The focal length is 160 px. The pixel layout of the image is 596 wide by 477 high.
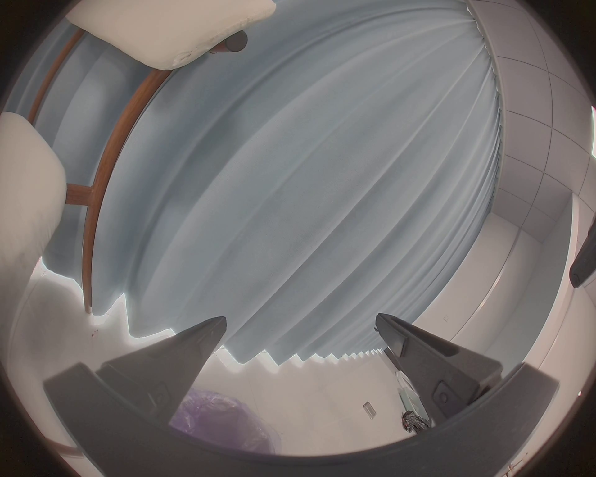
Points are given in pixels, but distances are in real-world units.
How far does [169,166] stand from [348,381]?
1.46 meters

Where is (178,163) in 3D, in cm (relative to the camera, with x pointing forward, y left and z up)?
(22.2, 21.0, 13.1)

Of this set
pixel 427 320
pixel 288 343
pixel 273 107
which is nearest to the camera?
pixel 273 107

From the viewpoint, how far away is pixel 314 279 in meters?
0.43

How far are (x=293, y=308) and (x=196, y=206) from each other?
14.19 inches

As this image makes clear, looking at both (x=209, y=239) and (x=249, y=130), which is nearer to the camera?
(x=249, y=130)

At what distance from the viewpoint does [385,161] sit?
288 millimetres

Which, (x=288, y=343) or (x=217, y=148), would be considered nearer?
(x=217, y=148)

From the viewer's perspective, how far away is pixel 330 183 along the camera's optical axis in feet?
1.00

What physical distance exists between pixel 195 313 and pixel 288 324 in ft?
0.86

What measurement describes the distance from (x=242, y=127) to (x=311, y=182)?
163mm

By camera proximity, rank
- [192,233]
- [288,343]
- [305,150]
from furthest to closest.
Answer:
[288,343] > [305,150] > [192,233]

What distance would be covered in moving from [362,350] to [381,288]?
3.709 ft

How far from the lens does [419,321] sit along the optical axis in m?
1.71

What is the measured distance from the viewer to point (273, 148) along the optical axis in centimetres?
23.3

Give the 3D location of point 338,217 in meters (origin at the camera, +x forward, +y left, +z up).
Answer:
(0.301, -0.076, 0.042)

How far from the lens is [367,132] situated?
0.967ft

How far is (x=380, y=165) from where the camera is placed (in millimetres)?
290

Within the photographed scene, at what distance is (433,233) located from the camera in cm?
62.8

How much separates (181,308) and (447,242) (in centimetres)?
132.9

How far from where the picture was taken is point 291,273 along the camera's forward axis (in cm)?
31.8

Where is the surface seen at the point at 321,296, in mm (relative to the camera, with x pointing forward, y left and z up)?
(428, -64, -158)

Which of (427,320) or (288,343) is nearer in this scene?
(288,343)
